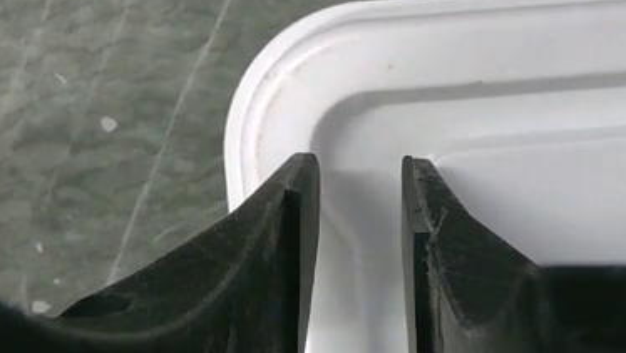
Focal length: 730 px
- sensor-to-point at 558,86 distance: 156 mm.
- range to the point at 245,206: 114 mm.
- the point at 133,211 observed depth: 352 mm.
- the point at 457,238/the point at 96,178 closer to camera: The point at 457,238.
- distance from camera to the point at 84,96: 344 mm.
